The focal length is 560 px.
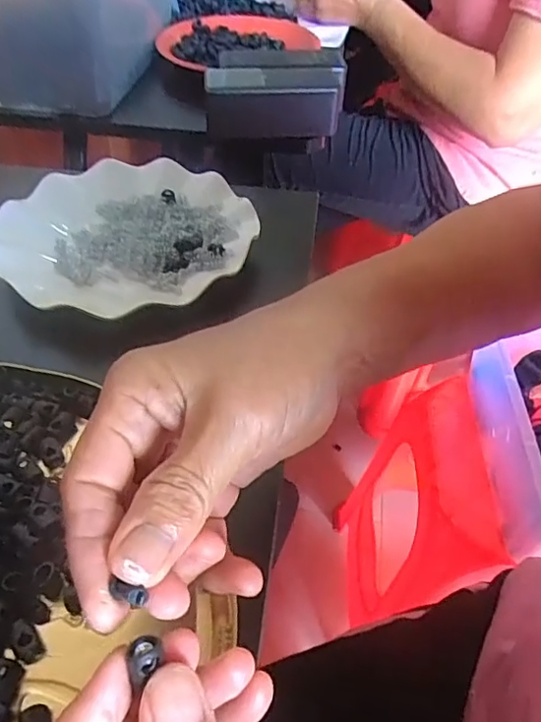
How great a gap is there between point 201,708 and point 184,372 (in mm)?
102

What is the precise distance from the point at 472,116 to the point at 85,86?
45.8 centimetres

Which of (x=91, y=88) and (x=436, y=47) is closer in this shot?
(x=91, y=88)

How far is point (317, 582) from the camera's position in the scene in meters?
0.959

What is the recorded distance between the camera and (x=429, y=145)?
831 millimetres

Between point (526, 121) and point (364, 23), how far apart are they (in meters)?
0.263

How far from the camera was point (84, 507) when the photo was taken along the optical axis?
0.176 m

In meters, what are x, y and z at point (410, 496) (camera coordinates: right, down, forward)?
(0.263, 0.254, 1.043)

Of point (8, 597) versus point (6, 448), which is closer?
point (8, 597)

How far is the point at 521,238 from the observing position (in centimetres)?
32.3

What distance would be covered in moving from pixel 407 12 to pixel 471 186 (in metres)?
0.239

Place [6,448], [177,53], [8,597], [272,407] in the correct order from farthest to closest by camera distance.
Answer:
[177,53]
[6,448]
[8,597]
[272,407]

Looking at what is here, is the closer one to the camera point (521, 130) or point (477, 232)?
point (477, 232)

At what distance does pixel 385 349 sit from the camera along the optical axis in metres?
0.261

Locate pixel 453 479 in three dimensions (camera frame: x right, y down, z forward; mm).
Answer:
(205, 133, 621)

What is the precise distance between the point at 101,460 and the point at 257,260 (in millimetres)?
255

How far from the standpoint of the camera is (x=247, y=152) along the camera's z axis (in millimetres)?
580

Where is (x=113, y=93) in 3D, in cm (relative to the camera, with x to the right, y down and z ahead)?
(-16.6, -28.2, 59.0)

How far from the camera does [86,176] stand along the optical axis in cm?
45.9

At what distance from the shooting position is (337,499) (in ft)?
3.636

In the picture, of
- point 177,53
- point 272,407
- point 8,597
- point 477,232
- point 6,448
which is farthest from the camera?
point 177,53

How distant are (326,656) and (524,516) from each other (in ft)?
0.841

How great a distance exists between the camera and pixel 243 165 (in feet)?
1.974
